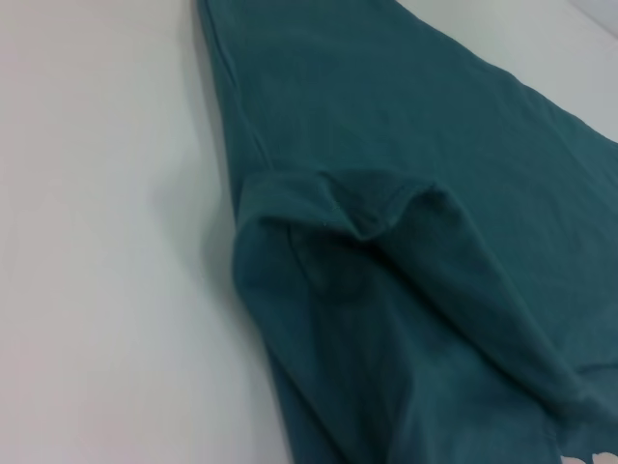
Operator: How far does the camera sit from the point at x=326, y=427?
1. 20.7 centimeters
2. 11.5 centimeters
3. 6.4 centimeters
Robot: 1
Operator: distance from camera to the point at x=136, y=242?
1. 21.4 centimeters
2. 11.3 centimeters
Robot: 1
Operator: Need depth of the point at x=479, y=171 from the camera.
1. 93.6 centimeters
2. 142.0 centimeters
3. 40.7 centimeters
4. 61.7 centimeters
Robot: 3
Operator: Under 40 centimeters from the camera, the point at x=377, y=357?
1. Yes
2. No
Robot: 1
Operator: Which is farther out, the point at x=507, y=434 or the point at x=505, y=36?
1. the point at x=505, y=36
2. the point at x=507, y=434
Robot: 1
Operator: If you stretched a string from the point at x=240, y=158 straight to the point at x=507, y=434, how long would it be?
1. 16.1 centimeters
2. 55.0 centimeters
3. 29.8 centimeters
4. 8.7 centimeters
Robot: 1
